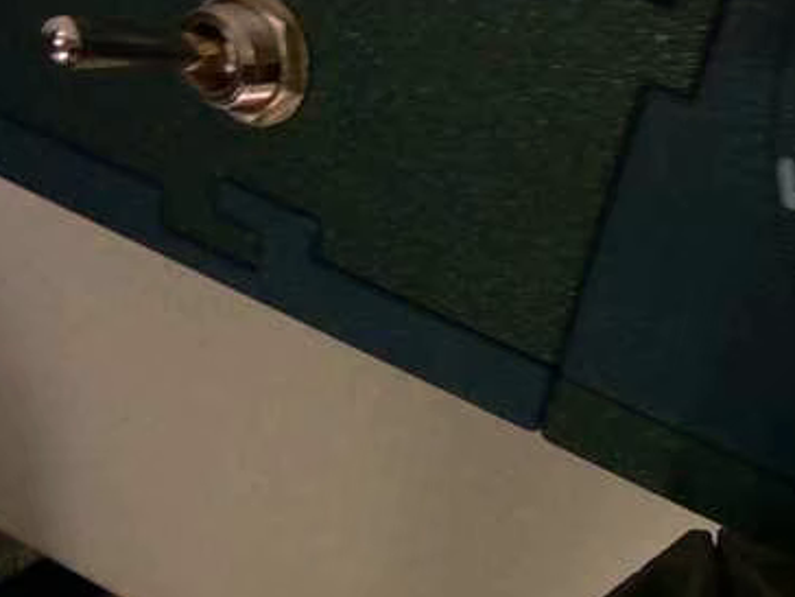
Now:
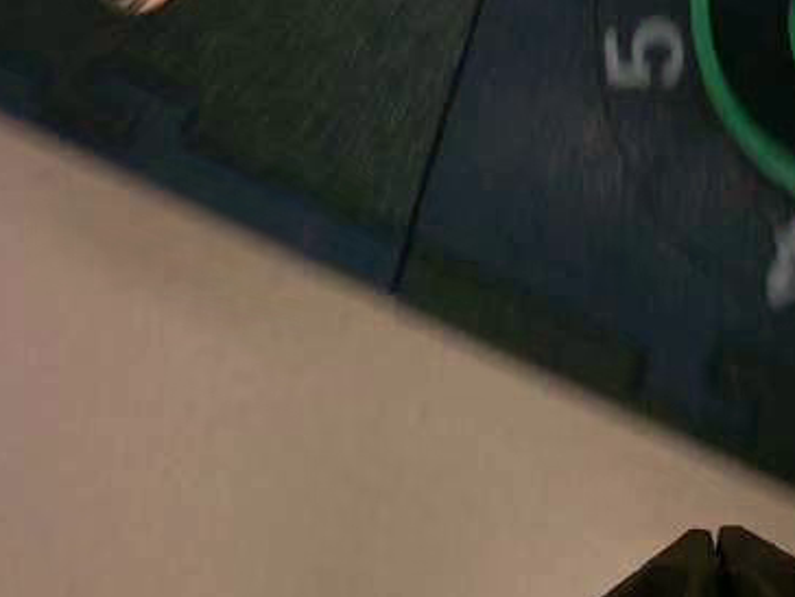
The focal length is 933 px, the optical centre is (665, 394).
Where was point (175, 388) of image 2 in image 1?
hidden
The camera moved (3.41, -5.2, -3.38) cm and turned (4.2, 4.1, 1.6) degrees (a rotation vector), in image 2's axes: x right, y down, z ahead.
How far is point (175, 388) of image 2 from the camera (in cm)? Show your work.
Match in image 1: hidden, so can't triangulate
Estimated depth ≈ 24.8 cm
